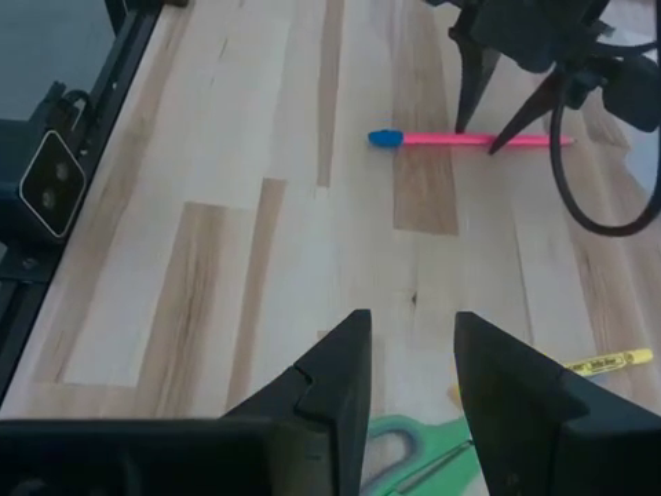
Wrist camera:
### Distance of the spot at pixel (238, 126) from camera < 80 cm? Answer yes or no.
yes

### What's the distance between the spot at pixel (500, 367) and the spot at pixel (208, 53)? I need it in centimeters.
It comes to 34.2 cm.

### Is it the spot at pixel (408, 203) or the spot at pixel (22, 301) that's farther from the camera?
Looks like the spot at pixel (408, 203).

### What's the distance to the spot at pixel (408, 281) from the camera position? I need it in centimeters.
I'd say 27.5 cm.

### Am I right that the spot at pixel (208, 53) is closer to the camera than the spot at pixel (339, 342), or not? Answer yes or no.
no

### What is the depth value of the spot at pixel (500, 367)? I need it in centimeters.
Roughly 7.4 cm from the viewpoint.

